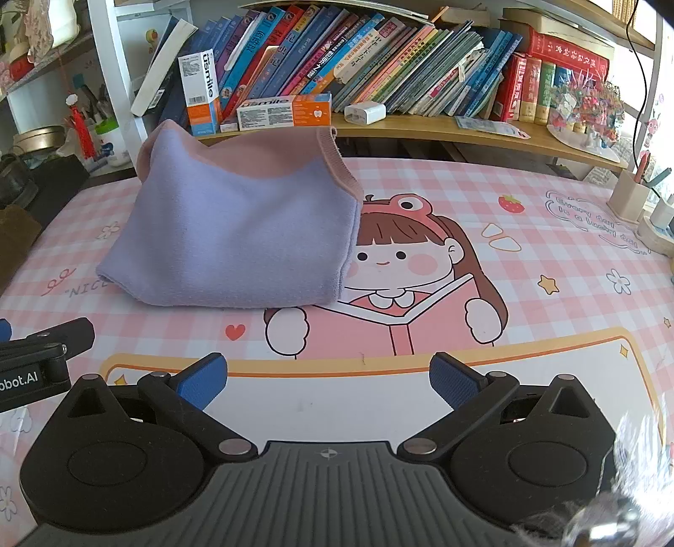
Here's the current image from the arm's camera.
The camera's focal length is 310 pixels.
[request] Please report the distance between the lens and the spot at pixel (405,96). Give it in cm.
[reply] Approx. 43.9 cm.
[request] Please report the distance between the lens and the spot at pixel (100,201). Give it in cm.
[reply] Approx. 43.0 cm.
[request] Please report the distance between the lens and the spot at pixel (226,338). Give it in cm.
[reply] Approx. 24.2 cm.
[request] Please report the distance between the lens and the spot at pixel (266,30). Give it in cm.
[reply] Approx. 36.8 cm.
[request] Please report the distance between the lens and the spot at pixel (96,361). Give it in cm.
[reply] Approx. 22.6 cm.
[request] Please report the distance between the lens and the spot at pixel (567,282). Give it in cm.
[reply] Approx. 25.8 cm.
